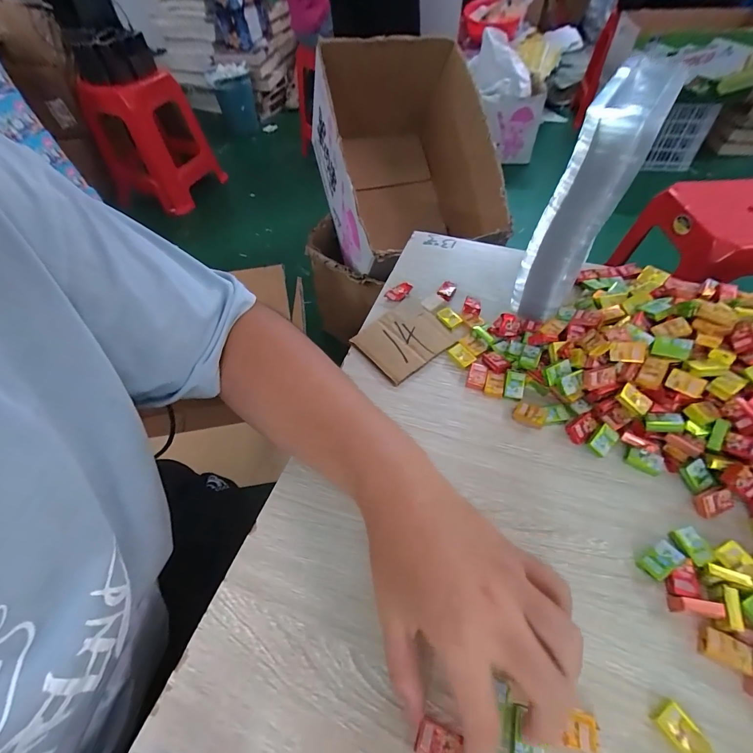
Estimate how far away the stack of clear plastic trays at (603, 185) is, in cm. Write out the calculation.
Edges: (656, 56), (523, 318)
Real size ~ 27.6 cm
Apparent size = sqrt((656 - 523)**2 + (318 - 56)**2) = 294 px
Focal length ~ 380 px
Distance from the camera = focal length * real size / apparent size = 380 * 27.6 / 294 = 35.7 cm
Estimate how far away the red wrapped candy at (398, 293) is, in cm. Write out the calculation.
Edges: (386, 299), (412, 286)
Real size ~ 3.4 cm
Apparent size = sqrt((412 - 386)**2 + (299 - 286)**2) = 29 px
Distance from the camera = focal length * real size / apparent size = 380 * 3.4 / 29 = 44.6 cm
